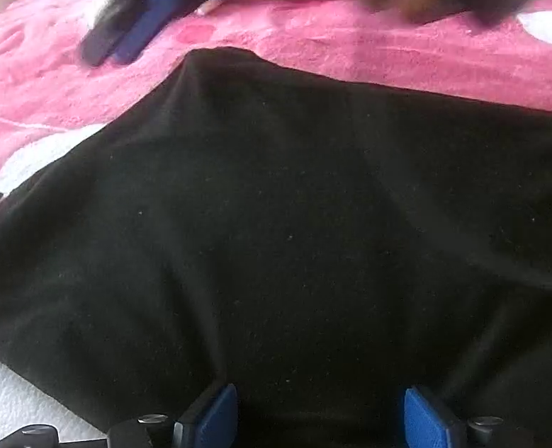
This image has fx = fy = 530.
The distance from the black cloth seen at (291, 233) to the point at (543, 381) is 104 mm.
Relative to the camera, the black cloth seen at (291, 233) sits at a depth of 199 mm.
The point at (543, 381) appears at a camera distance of 143 mm.
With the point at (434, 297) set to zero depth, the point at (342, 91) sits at 93 mm.
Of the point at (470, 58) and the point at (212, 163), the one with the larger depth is the point at (470, 58).
